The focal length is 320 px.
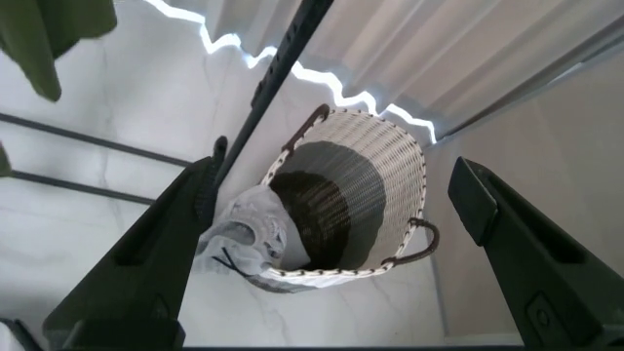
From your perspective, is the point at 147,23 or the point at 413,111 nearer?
the point at 147,23

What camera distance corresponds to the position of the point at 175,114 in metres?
1.020

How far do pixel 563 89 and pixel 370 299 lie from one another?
0.948 m

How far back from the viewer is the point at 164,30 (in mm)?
1133

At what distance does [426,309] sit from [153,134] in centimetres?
112.0

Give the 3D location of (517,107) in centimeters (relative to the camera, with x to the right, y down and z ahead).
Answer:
(76.6, -25.2, 114.1)

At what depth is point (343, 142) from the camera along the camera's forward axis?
845 millimetres

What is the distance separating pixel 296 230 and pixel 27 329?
2.244ft

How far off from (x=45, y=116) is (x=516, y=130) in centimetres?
149.2

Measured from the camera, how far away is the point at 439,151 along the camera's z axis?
1.399 meters

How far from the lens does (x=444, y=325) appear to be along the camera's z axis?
1.155 metres

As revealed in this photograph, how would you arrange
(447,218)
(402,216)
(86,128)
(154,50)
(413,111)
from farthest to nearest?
(413,111), (447,218), (154,50), (86,128), (402,216)

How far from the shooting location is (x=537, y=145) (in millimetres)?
1042

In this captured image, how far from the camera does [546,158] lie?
1.008 metres

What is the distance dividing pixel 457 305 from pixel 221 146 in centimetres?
100.9

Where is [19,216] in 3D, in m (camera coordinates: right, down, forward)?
(-0.680, 0.096, 0.730)

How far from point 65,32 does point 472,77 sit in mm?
1435

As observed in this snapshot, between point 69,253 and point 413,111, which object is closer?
point 69,253

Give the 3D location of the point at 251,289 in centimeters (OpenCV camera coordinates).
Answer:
(-16.6, 32.3, 89.7)

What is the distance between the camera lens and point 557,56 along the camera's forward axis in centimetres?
118.8

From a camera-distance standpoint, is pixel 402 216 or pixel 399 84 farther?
pixel 399 84

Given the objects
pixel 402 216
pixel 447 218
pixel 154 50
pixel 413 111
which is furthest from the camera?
pixel 413 111

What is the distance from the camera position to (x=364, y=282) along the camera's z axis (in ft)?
3.536
